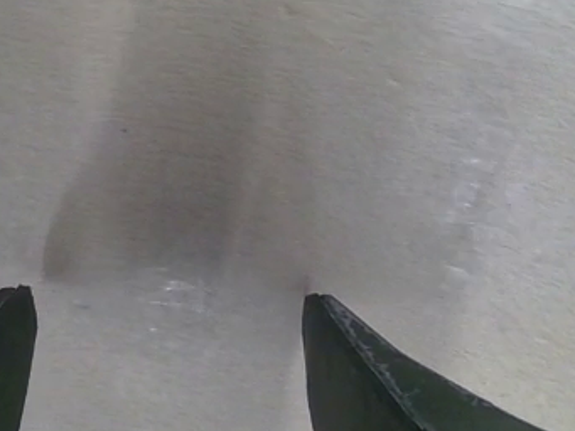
**Question:** Which would the camera see as farther away: pixel <233, 349> or pixel <334, 96>?
(A) pixel <334, 96> (B) pixel <233, 349>
**Answer:** B

**Question:** For this image, determine the depth of pixel <134, 243>.
(A) 8 centimeters (B) 30 centimeters (C) 15 centimeters (D) 59 centimeters
**Answer:** C

**Question:** Range to pixel <66, 377>?
(A) 16 centimeters (B) 34 centimeters (C) 8 centimeters
**Answer:** A

**Question:** What's the depth of pixel <176, 111> in this frame?
(A) 26 centimeters (B) 50 centimeters (C) 14 centimeters
**Answer:** C

**Question:** What's the distance from my viewpoint to pixel <498, 270>?
(A) 34 centimeters (B) 16 centimeters
**Answer:** B

**Question:** Tell me if pixel <302, 167> is nearer to the camera than 7 centimeters.
(A) Yes (B) No
**Answer:** B

